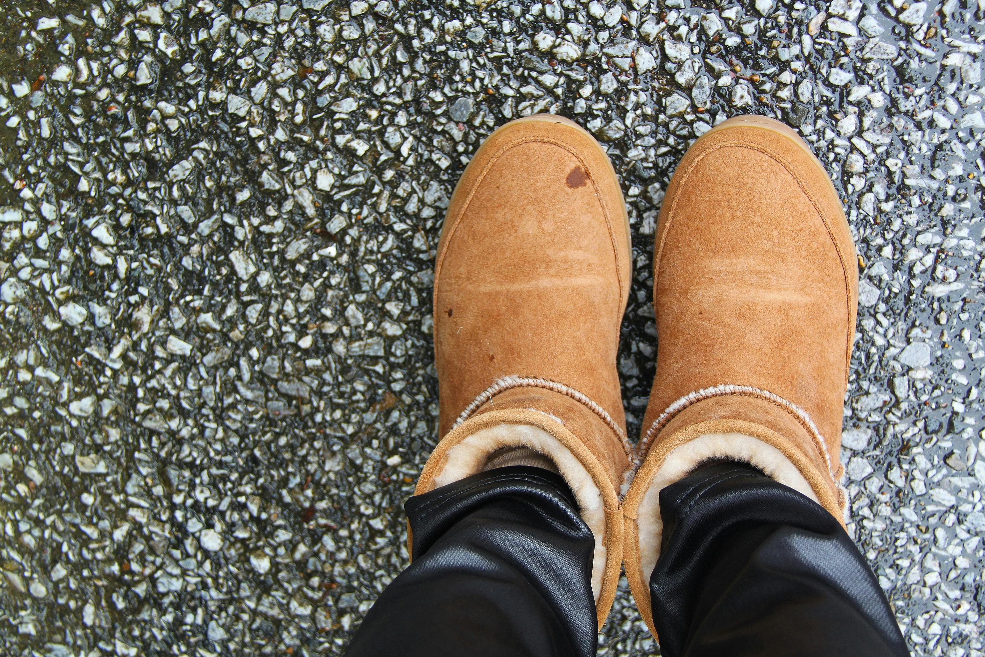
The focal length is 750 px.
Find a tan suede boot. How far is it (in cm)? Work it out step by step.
Position in the image: (746, 325)
Edge pixels: (651, 628), (777, 124)
Size in the image = √((777 − 651)² + (628 − 124)²) = 520 px
Actual size ≈ 26.0 cm
Depth = focal length × actual size / size in the image = 750 × 26.0 / 520 = 37.5 cm
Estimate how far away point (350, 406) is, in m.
0.412
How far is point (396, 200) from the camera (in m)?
0.403
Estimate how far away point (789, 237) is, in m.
0.380
